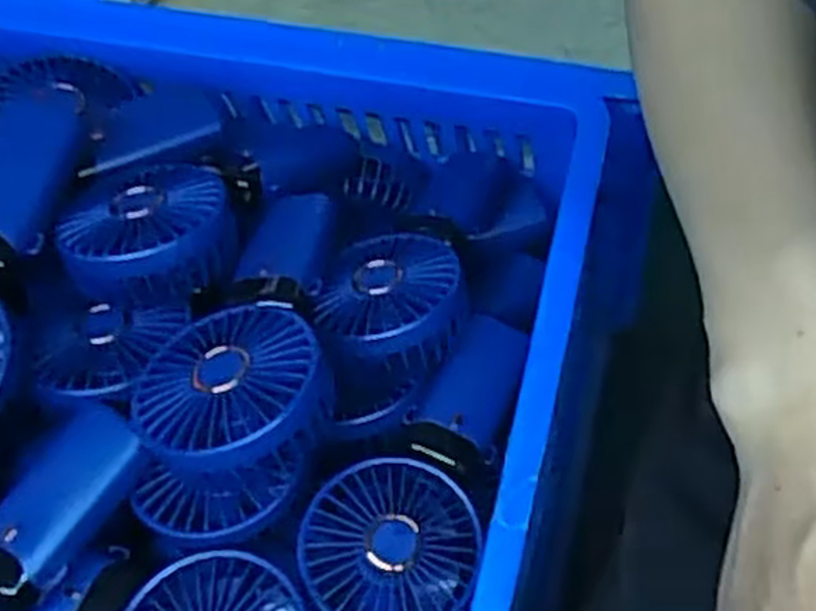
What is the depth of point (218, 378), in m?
0.482
